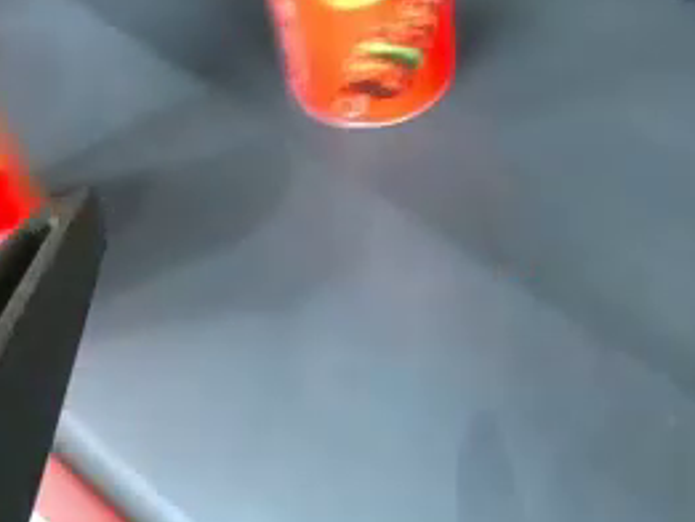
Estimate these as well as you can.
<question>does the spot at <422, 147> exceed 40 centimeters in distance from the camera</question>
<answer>no</answer>
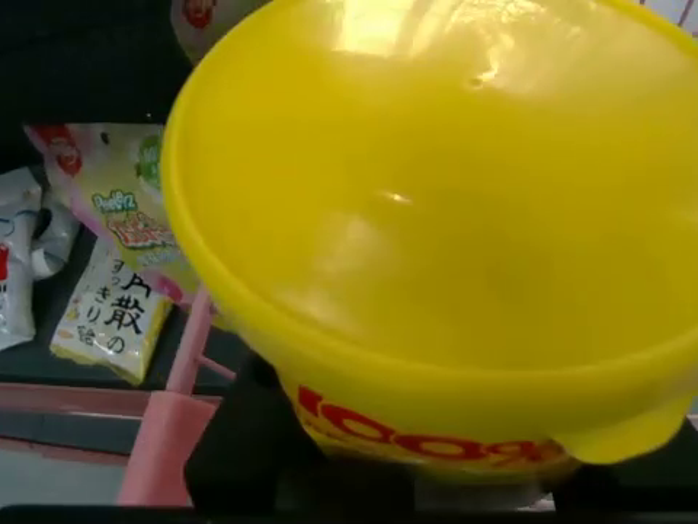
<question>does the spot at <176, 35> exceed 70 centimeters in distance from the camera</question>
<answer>no</answer>
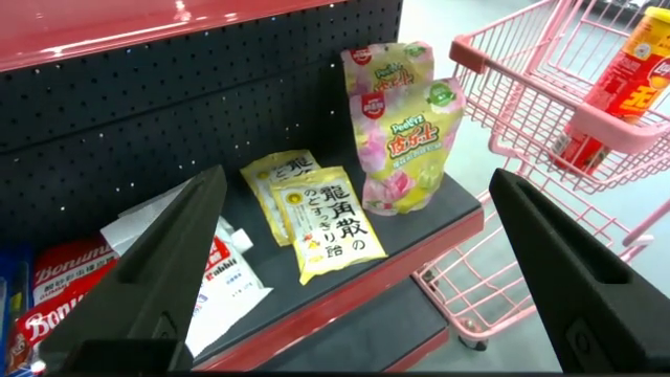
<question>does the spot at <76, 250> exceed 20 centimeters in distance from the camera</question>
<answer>yes</answer>
